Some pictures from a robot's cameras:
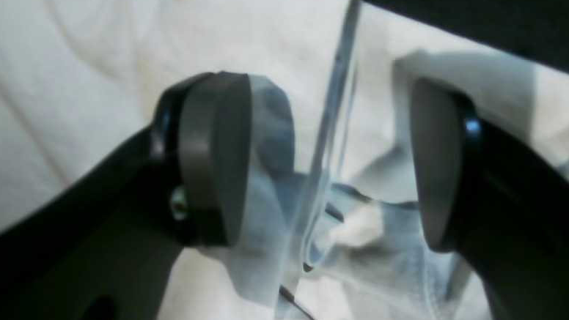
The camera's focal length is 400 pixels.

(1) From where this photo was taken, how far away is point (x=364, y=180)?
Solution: 14.7cm
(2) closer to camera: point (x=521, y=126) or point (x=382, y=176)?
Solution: point (x=521, y=126)
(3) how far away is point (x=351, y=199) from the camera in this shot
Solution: 14.8cm
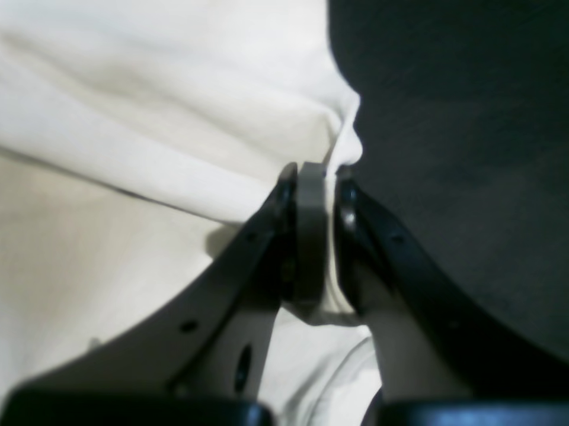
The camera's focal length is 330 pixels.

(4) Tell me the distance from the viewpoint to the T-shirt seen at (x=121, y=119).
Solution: 15.5cm
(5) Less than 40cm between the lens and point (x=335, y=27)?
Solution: yes
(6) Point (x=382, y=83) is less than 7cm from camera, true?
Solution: no
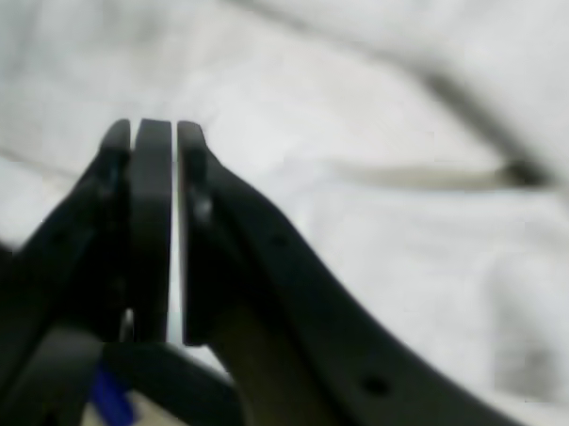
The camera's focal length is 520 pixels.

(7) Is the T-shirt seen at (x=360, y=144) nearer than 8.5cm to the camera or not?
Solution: no
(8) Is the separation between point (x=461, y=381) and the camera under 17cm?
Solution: no
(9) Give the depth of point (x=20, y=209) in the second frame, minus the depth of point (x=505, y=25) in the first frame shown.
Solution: 4.6cm
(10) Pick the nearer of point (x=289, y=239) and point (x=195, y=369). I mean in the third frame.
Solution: point (x=289, y=239)
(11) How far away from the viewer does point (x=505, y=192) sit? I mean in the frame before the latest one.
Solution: 17.7cm
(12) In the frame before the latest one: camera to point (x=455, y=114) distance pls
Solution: 17.4cm
